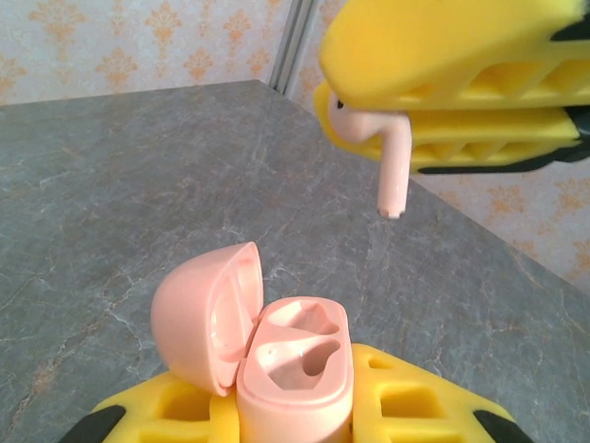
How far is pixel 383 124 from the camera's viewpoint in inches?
3.09

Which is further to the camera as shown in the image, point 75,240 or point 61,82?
point 61,82

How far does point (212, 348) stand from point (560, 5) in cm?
7.1

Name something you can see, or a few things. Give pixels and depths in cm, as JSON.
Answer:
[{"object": "pink earbud", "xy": [390, 157], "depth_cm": 8.2}, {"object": "open pink case", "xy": [295, 374], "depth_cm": 7.2}]

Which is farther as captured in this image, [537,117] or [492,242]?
[492,242]

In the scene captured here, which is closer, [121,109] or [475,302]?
[475,302]

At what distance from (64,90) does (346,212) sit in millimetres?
402

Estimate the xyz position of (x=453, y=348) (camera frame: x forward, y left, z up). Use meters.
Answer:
(0.377, -0.157, -0.126)

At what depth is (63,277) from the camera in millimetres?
302

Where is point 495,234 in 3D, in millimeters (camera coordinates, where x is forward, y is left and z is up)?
(635, -333, -22)

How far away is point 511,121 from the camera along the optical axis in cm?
9.2

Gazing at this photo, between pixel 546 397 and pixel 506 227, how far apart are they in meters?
0.318

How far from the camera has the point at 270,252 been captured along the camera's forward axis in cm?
40.0

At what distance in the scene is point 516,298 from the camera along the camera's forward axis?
0.474 metres

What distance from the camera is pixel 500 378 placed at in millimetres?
366

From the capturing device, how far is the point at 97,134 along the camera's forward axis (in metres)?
0.461

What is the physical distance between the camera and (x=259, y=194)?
0.470 meters

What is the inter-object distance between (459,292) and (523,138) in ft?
1.296
